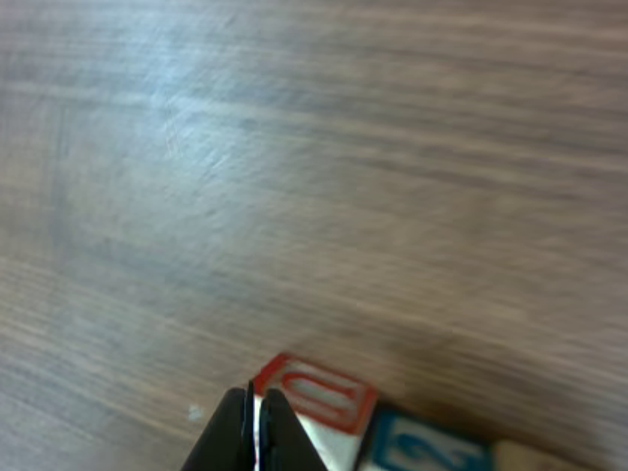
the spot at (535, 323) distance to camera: 12.7 cm.
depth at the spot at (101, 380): 16.5 cm.
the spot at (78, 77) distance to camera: 15.3 cm.
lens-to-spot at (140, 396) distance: 16.1 cm.
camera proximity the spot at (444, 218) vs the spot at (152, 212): The spot at (444, 218).
